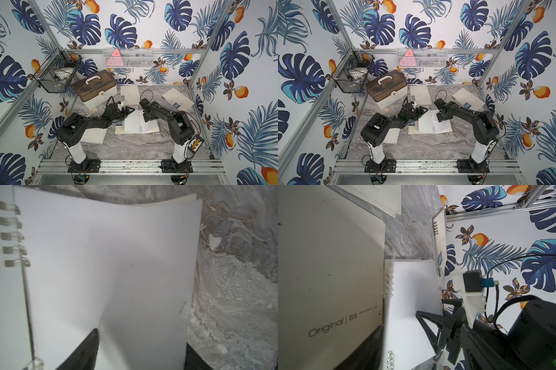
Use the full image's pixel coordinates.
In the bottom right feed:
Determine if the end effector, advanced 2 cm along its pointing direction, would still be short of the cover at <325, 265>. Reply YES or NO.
YES.
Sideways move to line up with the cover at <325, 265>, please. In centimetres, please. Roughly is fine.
10 cm to the left.
